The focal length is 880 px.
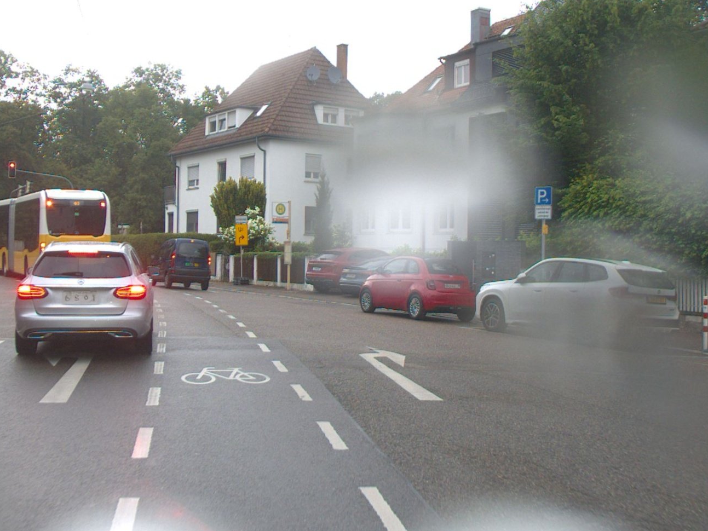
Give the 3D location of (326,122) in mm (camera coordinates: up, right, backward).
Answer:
(7971, -1610, -51510)

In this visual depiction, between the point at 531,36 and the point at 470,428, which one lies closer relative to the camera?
the point at 470,428

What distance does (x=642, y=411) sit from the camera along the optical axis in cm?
824

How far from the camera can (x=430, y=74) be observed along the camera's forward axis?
146 feet

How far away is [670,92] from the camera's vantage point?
23.6 metres

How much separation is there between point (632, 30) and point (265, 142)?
2907 cm

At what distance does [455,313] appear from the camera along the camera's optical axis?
884 inches

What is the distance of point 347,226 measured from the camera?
43340 mm

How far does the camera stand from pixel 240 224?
3886 cm

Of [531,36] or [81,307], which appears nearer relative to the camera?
[81,307]

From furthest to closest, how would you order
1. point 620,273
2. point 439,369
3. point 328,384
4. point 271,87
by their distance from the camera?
1. point 271,87
2. point 620,273
3. point 439,369
4. point 328,384

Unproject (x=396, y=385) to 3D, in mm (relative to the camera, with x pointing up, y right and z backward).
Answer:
(-1174, 435, -9151)

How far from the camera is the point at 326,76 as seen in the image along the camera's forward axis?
175ft

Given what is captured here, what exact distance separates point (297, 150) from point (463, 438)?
44.3 metres

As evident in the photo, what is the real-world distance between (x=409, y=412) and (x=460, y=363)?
3.60 meters

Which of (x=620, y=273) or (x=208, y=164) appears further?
(x=208, y=164)

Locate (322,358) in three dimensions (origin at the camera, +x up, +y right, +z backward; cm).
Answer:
(-110, -39, -1095)

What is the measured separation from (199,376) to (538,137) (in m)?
17.2

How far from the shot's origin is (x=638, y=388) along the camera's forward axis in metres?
9.79

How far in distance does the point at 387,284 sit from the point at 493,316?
14.8 feet

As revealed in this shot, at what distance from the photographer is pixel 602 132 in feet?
80.4

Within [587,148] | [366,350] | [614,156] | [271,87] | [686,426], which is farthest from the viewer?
[271,87]

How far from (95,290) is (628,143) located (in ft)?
56.8
